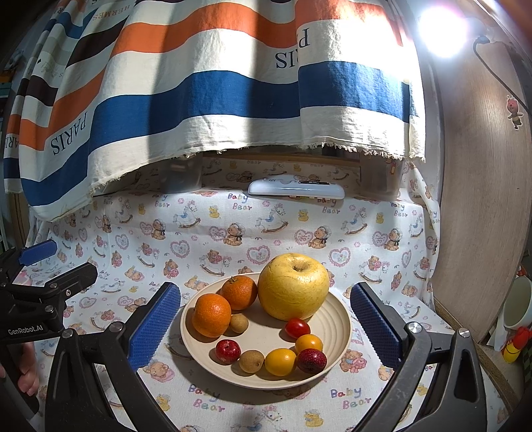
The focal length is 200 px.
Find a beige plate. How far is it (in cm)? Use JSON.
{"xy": [329, 323], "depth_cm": 22.3}
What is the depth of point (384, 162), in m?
0.283
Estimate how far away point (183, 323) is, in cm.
19.4
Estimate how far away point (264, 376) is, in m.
0.154
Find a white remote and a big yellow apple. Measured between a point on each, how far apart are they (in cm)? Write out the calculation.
White remote: at (285, 185), depth ≈ 28.5 cm
Big yellow apple: at (292, 285), depth ≈ 21.3 cm
Difference across the image ≈ 12.1 cm
Depth difference = 28.5 − 21.3 = 7.2 cm
Total distance = √(difference across the image² + depth difference²) = √(12.1² + 7.2²) = 14.1 cm
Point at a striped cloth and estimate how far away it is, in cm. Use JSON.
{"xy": [126, 84], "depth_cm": 17.5}
